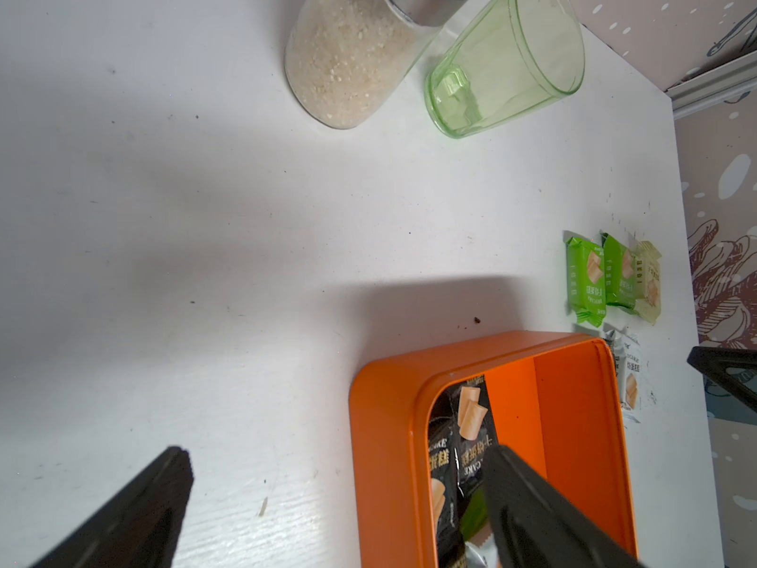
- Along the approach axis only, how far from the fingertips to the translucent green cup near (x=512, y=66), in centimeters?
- Roughly 15.1 cm.
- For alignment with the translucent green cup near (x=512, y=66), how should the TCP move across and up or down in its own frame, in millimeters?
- 100 mm right, 107 mm up.
